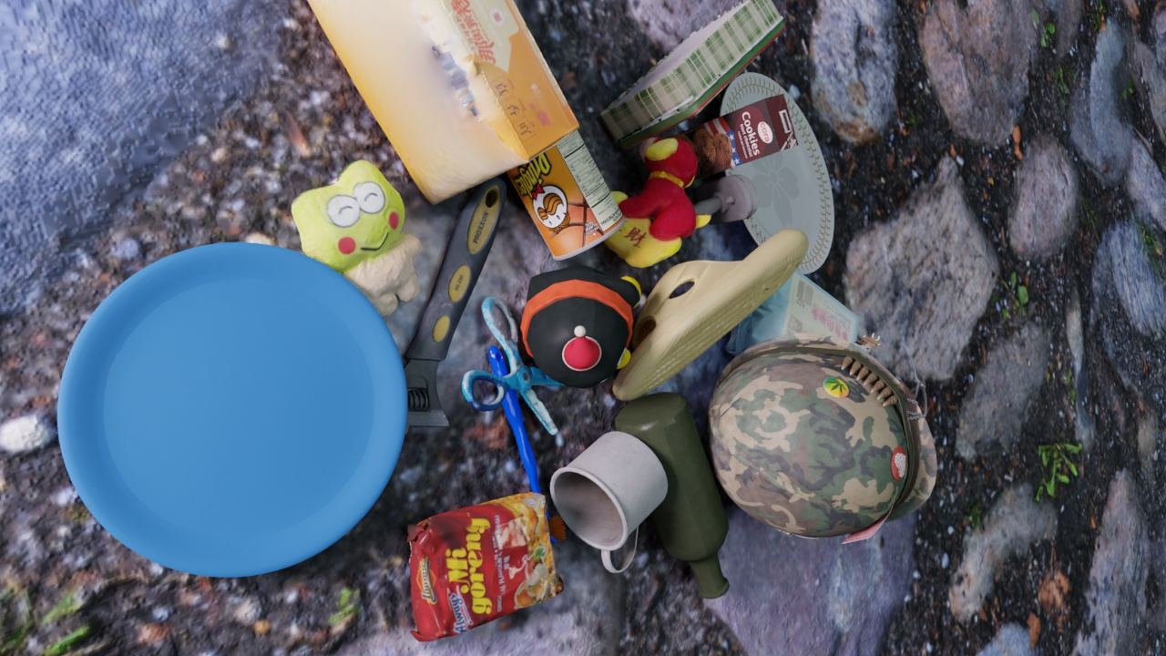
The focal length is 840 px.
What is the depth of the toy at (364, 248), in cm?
63.6
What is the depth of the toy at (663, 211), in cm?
80.6
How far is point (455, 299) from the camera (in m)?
0.67
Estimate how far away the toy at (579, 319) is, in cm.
71.2
